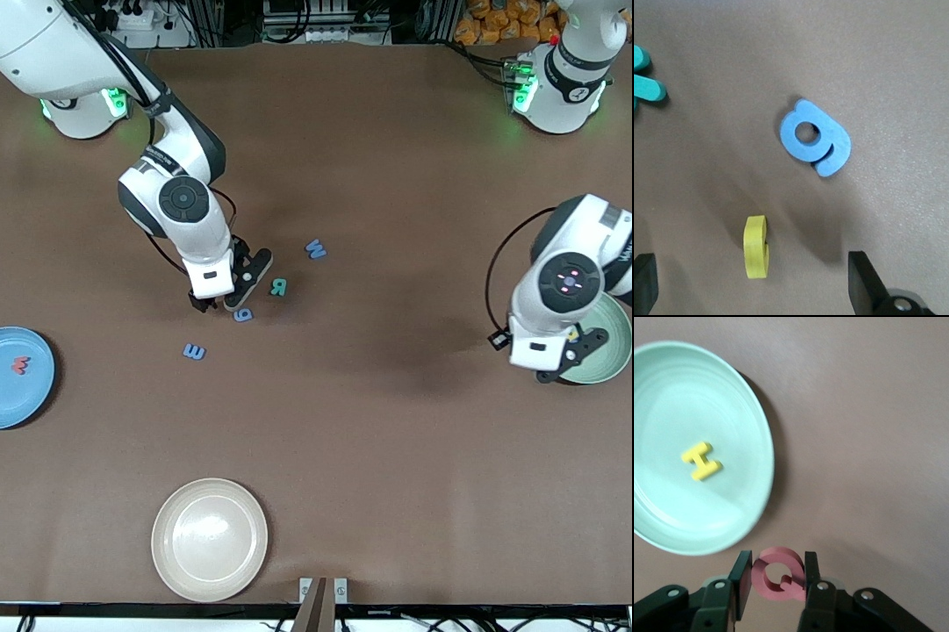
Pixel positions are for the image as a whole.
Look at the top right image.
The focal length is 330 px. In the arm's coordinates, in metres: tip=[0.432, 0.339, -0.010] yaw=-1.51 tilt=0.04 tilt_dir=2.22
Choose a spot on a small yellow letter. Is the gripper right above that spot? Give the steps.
Small yellow letter: at (757, 247)
Where the gripper would land: (753, 256)
Error right in the image ≈ 0.005 m
Error up in the image ≈ 0.019 m
Image right, in the arm's axes = (cos(yaw), sin(yaw)) = (cos(-1.51), sin(-1.51)) = (0.061, -0.998)
Image up, in the arm's axes = (-sin(yaw), cos(yaw)) = (0.998, 0.061)
Move = error right × image right + error up × image up = 0.005 × (0.061, -0.998) + 0.019 × (0.998, 0.061) = (0.019, -0.004) m
New position = tip + move = (0.432, 0.339) + (0.019, -0.004) = (0.451, 0.335) m
Length of the move = √(0.019² + (-0.004)²) = 0.019 m
Lined up (within 0.02 m)? 0.019 < 0.02, so yes
